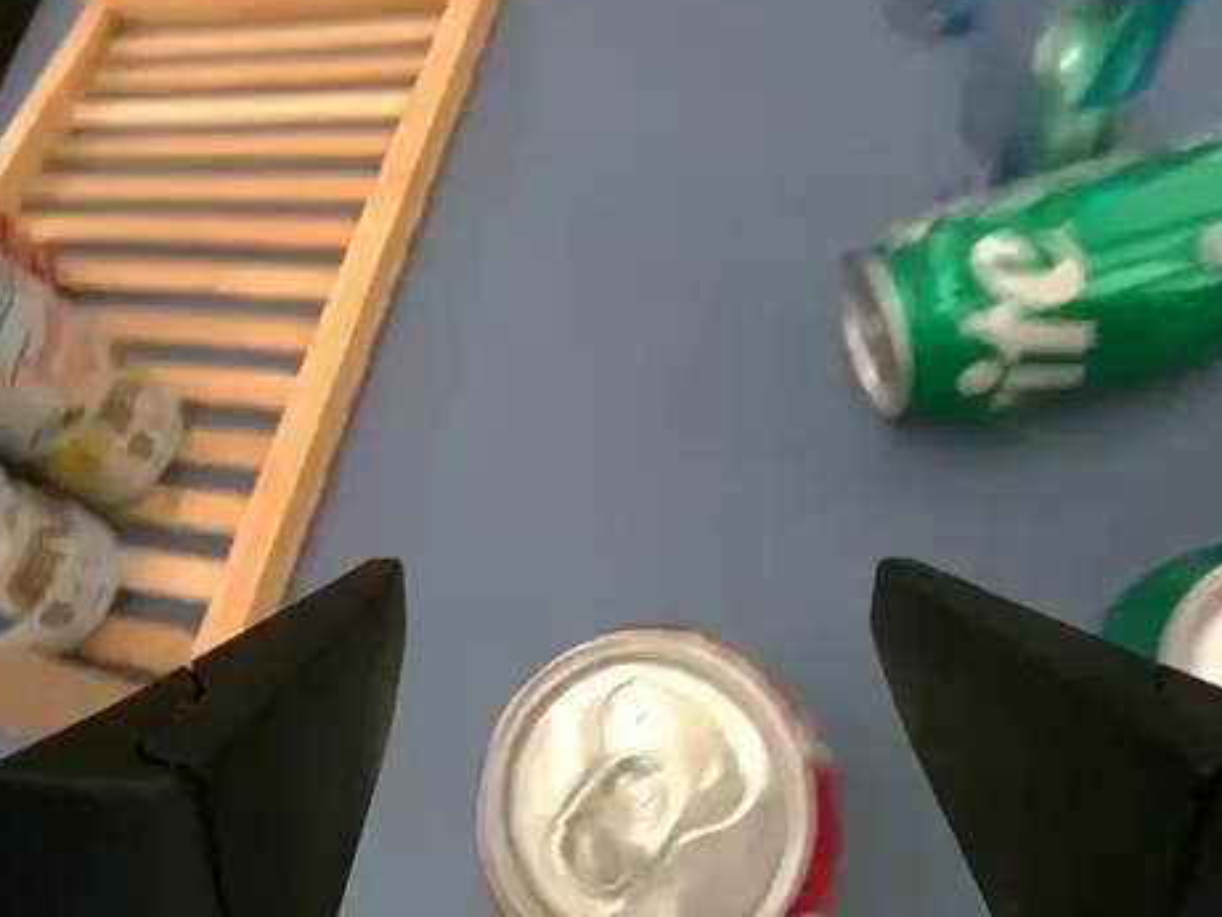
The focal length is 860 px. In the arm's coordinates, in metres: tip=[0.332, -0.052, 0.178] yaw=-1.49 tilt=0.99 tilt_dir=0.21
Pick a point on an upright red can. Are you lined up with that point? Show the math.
Upright red can: pixel (664, 775)
Going straight down, the gripper lands at: (677, 717)
Gap right in the picture ≈ -0.003 m
Gap up in the picture ≈ -0.010 m
Picture right, in the arm's axes = (cos(yaw), sin(yaw)) = (cos(-1.49), sin(-1.49)) = (0.081, -0.997)
Picture up, in the arm's axes = (-sin(yaw), cos(yaw)) = (0.997, 0.081)
Move = gap right × picture right + gap up × picture up = -0.003 × (0.081, -0.997) + (-0.010) × (0.997, 0.081) = (-0.010, 0.002) m
New position = tip + move = (0.332, -0.052) + (-0.010, 0.002) = (0.322, -0.050) m
Distance to move = √((-0.010)² + 0.002²) = 0.010 m
Lined up (within 0.02 m)? 0.010 < 0.02, so yes
